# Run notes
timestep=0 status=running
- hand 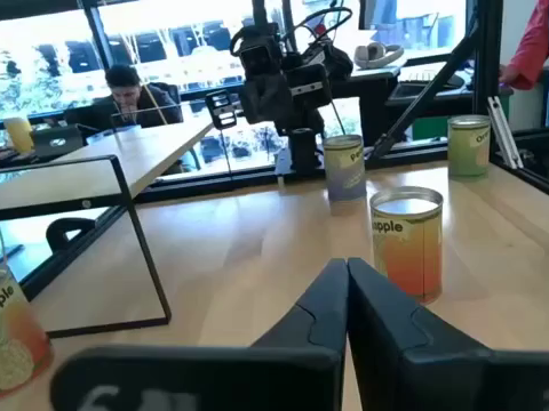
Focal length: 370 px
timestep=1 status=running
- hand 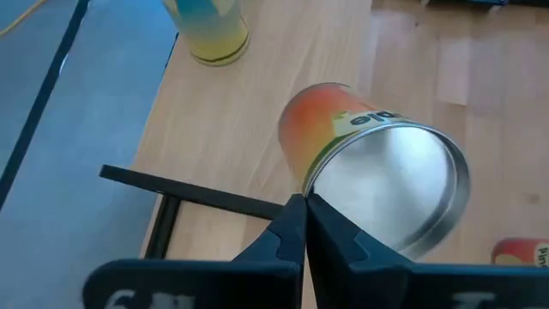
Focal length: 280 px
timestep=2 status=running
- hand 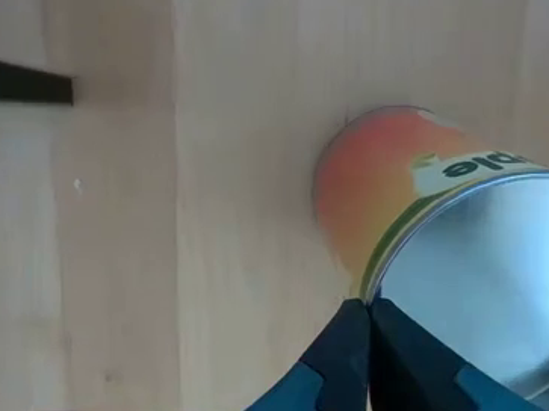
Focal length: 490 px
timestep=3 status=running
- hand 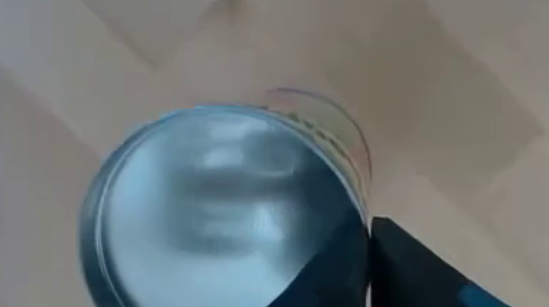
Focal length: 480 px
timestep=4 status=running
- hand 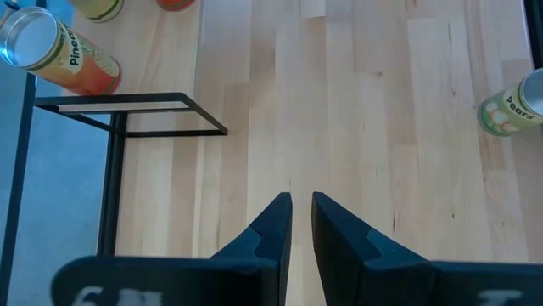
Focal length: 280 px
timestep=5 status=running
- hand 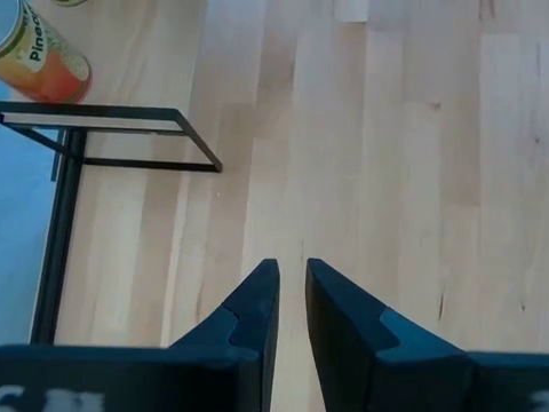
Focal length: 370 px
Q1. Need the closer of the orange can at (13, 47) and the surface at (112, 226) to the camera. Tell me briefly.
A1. Going with the orange can at (13, 47).

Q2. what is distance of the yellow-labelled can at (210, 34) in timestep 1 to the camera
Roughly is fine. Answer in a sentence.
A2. I'd say 24 centimetres.

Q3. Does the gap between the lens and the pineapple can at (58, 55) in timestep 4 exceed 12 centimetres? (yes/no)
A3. yes

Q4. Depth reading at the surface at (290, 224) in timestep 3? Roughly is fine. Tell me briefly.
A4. 12 centimetres.

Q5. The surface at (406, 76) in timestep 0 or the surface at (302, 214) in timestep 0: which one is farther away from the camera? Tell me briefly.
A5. The surface at (406, 76) in timestep 0, I'd say.

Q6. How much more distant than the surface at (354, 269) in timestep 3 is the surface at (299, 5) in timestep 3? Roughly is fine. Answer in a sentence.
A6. The surface at (299, 5) in timestep 3 sits 10 centimetres further back.

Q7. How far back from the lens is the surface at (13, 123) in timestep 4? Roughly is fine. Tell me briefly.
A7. 157 centimetres, roughly.

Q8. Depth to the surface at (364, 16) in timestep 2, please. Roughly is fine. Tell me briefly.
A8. Somewhere near 19 centimetres.

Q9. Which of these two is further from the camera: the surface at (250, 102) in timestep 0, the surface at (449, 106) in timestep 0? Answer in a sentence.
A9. The surface at (449, 106) in timestep 0, it's more distant.

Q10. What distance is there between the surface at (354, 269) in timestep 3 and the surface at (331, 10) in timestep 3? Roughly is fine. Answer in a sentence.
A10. I get 12 centimetres.

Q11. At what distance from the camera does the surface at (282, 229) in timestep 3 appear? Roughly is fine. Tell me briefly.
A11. 12 centimetres from the camera.

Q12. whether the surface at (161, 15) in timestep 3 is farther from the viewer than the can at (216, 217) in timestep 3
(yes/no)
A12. yes

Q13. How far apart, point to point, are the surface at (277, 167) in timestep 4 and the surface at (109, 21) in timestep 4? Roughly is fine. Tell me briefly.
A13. Roughly 33 centimetres.

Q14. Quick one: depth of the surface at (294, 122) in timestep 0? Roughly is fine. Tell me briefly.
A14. Estimated at 70 centimetres.

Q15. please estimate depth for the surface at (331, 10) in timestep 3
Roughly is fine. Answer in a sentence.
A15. It's about 18 centimetres away.

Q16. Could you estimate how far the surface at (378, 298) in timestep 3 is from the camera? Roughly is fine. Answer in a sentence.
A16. That's 9 centimetres.

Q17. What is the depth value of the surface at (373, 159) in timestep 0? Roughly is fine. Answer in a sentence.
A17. It's 74 centimetres away.

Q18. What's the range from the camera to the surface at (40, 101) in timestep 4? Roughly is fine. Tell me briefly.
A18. Looks like 35 centimetres.

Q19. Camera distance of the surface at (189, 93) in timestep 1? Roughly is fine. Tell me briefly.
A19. Roughly 28 centimetres from the viewpoint.

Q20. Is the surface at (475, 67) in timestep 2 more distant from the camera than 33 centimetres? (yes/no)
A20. no

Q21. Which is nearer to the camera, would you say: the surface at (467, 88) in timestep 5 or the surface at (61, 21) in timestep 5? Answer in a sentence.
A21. The surface at (61, 21) in timestep 5 is nearer the lens.

